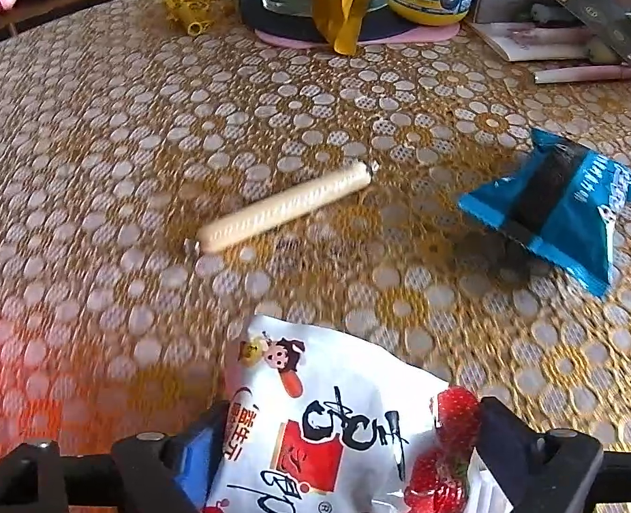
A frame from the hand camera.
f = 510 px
What's the distance from my viewpoint to the spot at pixel [171, 408]? Roughly is fine. Reply in plain English.

169 millimeters from the camera.

Compute the depth of the spot at pixel [618, 110] in camera coordinates. Roughly is fine. Reply in plain English.

I'd say 277 millimeters.

The spot at pixel [386, 7] is further than the spot at pixel [450, 298] by how much? Roughly is fine. Reply in plain English.

The spot at pixel [386, 7] sits 148 millimeters further back.

Estimate the distance between the camera and the spot at pixel [160, 403]. Roughly is fine. Reply in plain English.

Depth: 170 millimeters.

Looking at this photo, what's the depth of the spot at pixel [561, 73]? Roughly is fine. Reply in plain English.

It's roughly 287 millimeters from the lens.

